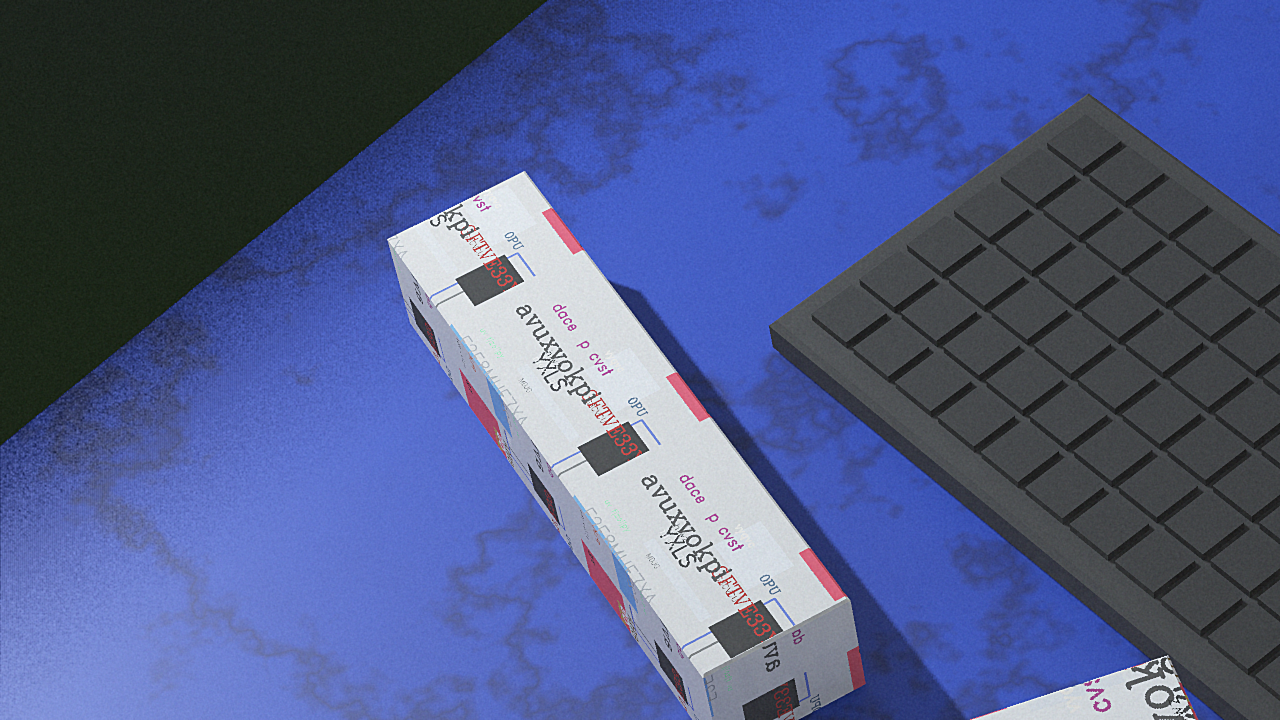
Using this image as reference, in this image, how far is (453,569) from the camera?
4.790 feet

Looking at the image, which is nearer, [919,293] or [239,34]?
[919,293]

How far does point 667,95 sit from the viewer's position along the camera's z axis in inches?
61.88

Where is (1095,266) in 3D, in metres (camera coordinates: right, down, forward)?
(0.135, -0.028, 1.478)

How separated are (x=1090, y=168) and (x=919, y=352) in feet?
0.287

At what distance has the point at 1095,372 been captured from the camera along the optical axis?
57.13 inches

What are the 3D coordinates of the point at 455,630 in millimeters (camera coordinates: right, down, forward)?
(-54, 79, 1445)

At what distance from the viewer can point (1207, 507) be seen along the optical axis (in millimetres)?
1413

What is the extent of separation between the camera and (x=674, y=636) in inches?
54.39

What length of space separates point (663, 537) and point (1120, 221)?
0.185m

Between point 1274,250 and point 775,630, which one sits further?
point 1274,250

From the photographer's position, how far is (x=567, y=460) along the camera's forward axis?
142.7 centimetres

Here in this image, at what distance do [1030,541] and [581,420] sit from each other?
0.440 ft

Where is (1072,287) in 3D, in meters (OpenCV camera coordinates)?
(0.128, -0.022, 1.474)

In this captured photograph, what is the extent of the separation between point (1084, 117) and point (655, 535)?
21.2 cm

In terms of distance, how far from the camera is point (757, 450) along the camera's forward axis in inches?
57.97

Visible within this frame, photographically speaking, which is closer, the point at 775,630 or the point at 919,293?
the point at 775,630

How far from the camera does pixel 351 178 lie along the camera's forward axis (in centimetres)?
156.8

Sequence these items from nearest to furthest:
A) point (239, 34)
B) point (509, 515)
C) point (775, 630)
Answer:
1. point (775, 630)
2. point (509, 515)
3. point (239, 34)

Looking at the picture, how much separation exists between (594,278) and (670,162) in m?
0.093

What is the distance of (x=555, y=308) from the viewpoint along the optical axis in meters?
1.466

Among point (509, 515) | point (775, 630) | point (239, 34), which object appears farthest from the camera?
point (239, 34)

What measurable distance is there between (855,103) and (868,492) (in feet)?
0.514
